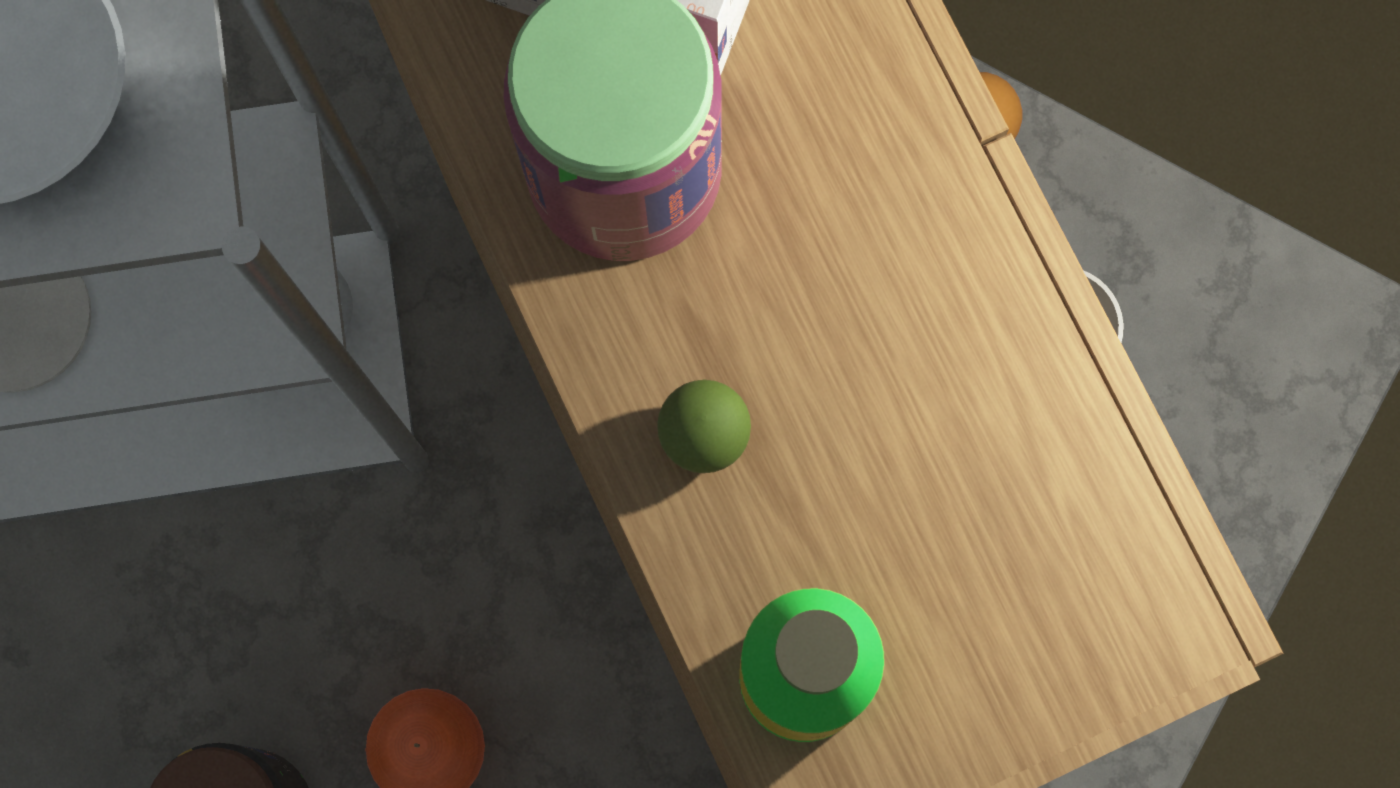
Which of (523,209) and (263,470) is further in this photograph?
(263,470)

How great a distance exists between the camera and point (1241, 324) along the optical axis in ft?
5.02

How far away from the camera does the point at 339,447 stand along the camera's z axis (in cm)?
150.9

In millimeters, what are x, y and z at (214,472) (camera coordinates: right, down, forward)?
(-332, 54, 1506)

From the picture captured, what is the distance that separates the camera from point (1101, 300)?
4.757 ft

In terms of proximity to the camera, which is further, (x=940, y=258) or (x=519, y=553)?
(x=519, y=553)

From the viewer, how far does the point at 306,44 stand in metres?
1.58

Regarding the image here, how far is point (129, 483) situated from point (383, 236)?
0.794 feet

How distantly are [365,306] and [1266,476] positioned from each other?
24.87 inches

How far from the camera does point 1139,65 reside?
2.56m

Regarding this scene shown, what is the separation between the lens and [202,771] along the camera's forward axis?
135.9 centimetres

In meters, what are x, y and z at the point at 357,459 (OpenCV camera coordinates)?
(-0.234, 0.045, 1.507)

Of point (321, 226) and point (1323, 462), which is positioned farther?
point (1323, 462)

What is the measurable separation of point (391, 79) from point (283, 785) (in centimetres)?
50.8

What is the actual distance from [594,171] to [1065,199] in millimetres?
764

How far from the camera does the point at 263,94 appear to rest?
157.1 cm

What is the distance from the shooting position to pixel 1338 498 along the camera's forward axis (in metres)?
2.46

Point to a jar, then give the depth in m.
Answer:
[616, 123], 0.850 m
